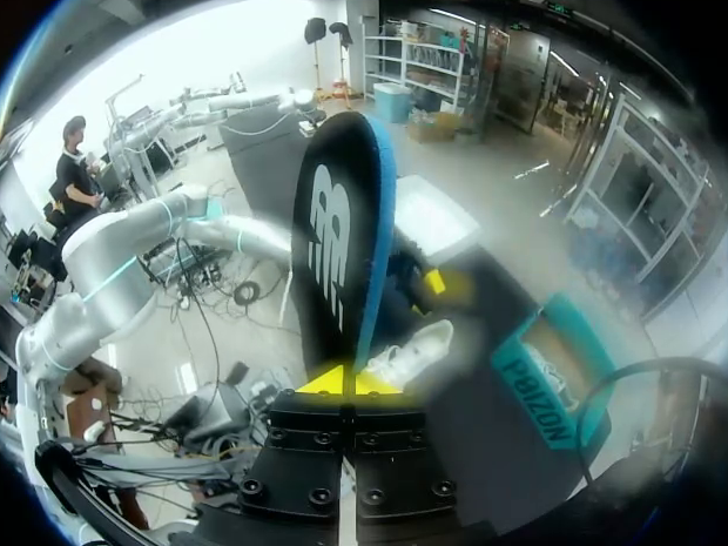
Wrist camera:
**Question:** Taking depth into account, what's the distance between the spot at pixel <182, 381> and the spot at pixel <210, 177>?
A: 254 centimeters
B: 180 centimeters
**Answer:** A

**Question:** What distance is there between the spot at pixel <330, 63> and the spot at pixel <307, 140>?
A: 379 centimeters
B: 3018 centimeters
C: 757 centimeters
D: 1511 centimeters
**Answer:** A

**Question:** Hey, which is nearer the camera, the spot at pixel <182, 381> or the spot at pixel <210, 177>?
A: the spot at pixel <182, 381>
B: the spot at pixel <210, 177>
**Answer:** A

